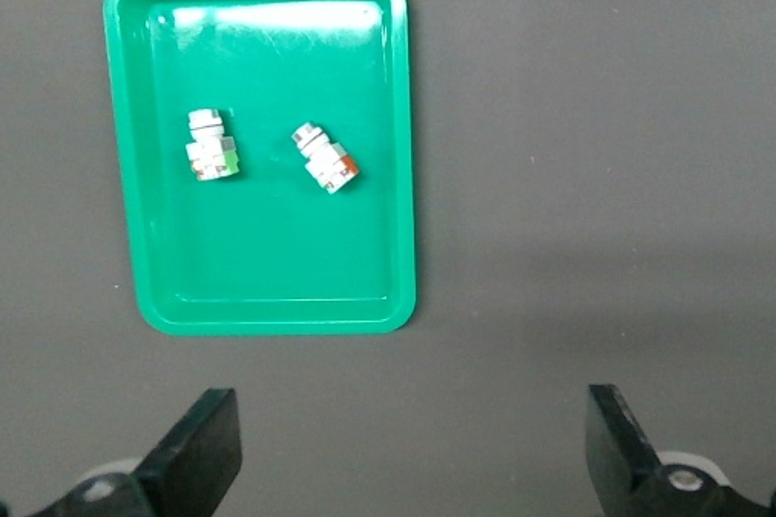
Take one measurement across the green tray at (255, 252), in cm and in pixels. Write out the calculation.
Actual size ~ 26.3 cm
Edge pixels: (119, 155), (410, 146)
Size in the image = sqrt((410 - 119)**2 + (155 - 146)**2) = 291 px
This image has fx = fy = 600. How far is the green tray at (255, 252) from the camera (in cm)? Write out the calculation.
Depth = focal length * actual size / size in the image = 600 * 26.3 / 291 = 54.2 cm
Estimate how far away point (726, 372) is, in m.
0.596
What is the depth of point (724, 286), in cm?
58.0
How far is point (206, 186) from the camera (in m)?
0.566
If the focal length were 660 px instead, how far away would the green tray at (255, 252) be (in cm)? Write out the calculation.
Depth = focal length * actual size / size in the image = 660 * 26.3 / 291 = 59.6 cm
